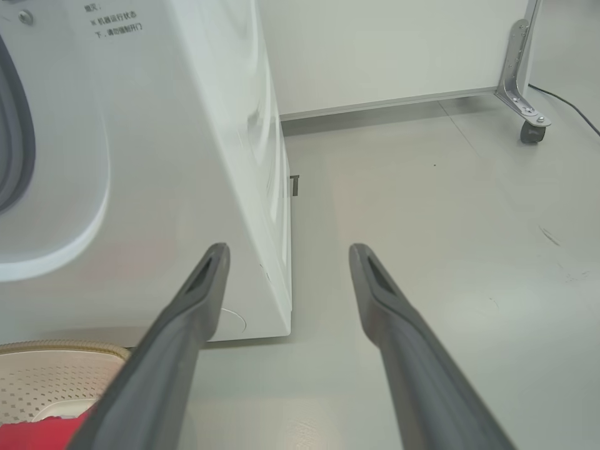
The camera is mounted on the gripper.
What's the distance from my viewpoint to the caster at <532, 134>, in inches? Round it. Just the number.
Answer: 28
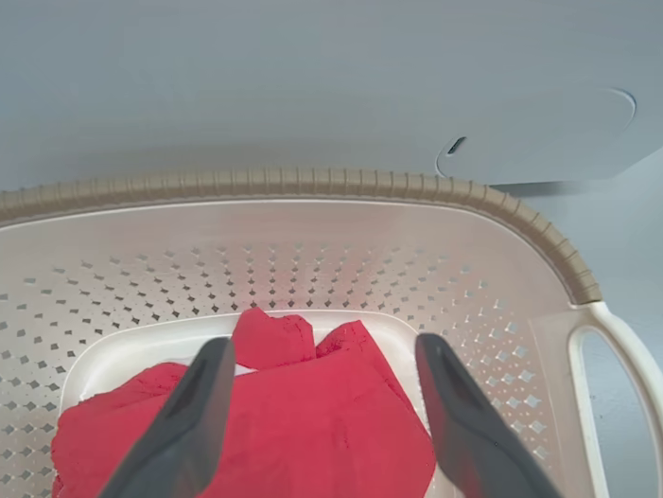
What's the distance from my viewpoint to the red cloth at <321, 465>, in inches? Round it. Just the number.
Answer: 8
